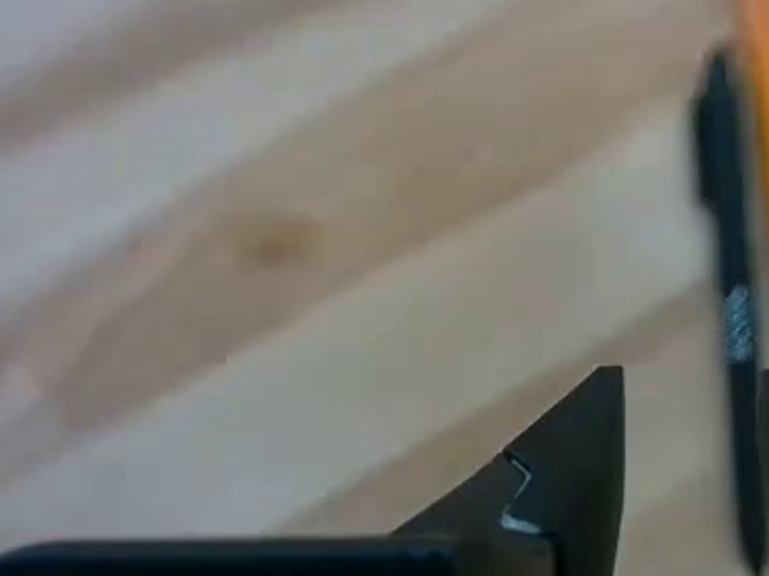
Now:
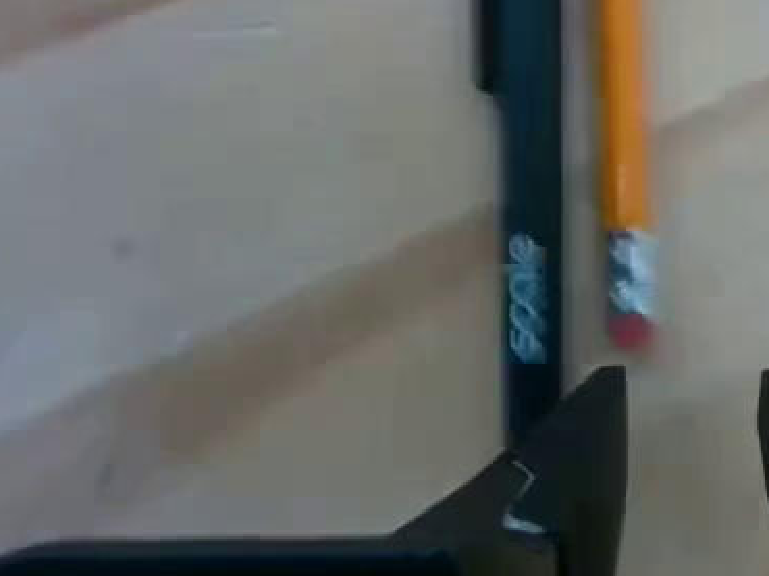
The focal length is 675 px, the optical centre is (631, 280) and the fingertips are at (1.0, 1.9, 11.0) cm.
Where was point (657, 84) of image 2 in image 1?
out of view
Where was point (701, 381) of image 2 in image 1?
out of view
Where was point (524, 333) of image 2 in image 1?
[740, 344]
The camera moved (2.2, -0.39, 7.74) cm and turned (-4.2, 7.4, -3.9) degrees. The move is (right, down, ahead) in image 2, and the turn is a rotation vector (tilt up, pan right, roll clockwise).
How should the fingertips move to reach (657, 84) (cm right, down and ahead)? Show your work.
In image 1: out of view, so can't triangulate
Depth by eye ≈ 11.5 cm
Right of the camera = (x - centre x) * depth / focal length = (657 - 631) * 11.5 / 675 = 0.4 cm
Down from the camera = (y - centre y) * depth / focal length = (84 - 280) * 11.5 / 675 = -3.3 cm
Offset = (right, down, depth) - fingertips = (0.4, -3.3, 11.5) - (1.0, 1.9, 11.0) = (-0.6, -5.2, 0.5) cm
If I closed now, would that point be between the fingertips? no
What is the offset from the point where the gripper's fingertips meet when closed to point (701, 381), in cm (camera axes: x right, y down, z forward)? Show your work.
In image 1: out of view, so can't triangulate
Depth by eye ≈ 12.5 cm
Right of the camera = (x - centre x) * depth / focal length = (701 - 631) * 12.5 / 675 = 1.3 cm
Down from the camera = (y - centre y) * depth / focal length = (381 - 280) * 12.5 / 675 = 1.9 cm
Offset = (right, down, depth) - fingertips = (1.3, 1.9, 12.5) - (1.0, 1.9, 11.0) = (0.3, 0.0, 1.5) cm
If I closed now, would that point be between the fingertips? maybe
